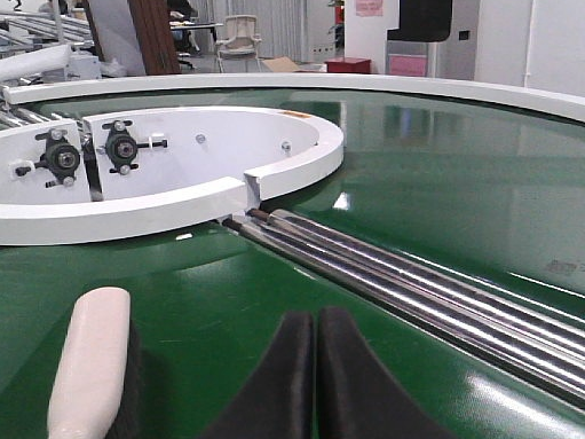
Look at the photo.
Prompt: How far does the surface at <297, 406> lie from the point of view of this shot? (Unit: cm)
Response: 8.6 cm

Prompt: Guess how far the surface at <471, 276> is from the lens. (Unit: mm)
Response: 527 mm

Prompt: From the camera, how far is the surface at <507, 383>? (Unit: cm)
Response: 38.2 cm

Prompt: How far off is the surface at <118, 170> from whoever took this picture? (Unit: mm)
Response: 1137 mm

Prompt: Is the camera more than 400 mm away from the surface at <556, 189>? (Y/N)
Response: Y

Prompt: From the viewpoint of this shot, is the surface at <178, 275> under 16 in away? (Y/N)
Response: N

